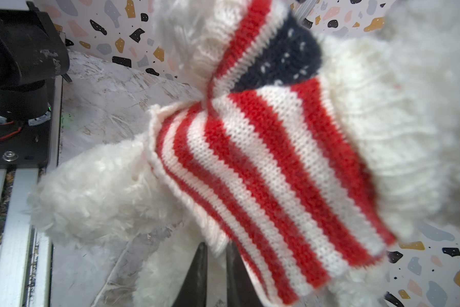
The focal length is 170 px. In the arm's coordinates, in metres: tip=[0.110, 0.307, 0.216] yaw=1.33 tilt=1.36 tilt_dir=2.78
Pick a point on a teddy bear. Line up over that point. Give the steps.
Teddy bear: pixel (314, 154)
Where the gripper would land: (215, 250)
Gap right in the picture ≈ 0.009 m
Gap up in the picture ≈ 0.013 m
Picture right, in the arm's axes = (cos(yaw), sin(yaw)) = (cos(1.33), sin(1.33)) = (0.238, 0.971)
Picture up, in the arm's axes = (-sin(yaw), cos(yaw)) = (-0.971, 0.238)
Move = gap right × picture right + gap up × picture up = 0.009 × (0.238, 0.971) + 0.013 × (-0.971, 0.238) = (-0.010, 0.012) m
New position = tip + move = (0.110, 0.307) + (-0.010, 0.012) = (0.100, 0.319) m
Length of the move = √((-0.010)² + 0.012²) = 0.016 m
Lined up already (within 0.02 m)? 0.016 < 0.02, so yes
